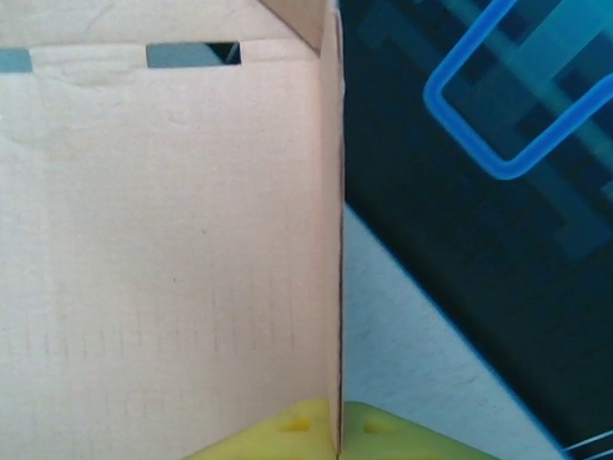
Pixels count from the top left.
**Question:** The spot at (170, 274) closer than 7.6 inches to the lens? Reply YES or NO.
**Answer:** YES

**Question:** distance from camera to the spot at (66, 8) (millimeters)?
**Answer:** 116

